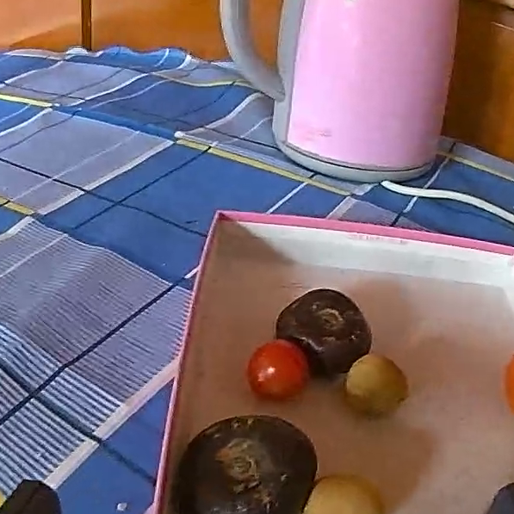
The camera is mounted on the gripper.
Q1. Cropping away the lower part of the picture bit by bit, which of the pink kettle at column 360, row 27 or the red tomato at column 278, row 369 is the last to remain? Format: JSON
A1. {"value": "the pink kettle"}

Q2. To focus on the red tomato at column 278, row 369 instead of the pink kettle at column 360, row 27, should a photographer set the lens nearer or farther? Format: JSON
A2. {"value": "nearer"}

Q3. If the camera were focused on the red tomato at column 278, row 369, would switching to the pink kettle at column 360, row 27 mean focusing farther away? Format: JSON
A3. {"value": "yes"}

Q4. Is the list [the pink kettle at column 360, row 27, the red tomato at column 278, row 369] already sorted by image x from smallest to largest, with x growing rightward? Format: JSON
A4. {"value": "no"}

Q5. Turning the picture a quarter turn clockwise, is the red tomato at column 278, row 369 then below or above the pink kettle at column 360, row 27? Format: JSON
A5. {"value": "above"}

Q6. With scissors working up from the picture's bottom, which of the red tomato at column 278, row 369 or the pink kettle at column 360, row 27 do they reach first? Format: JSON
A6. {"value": "the red tomato"}

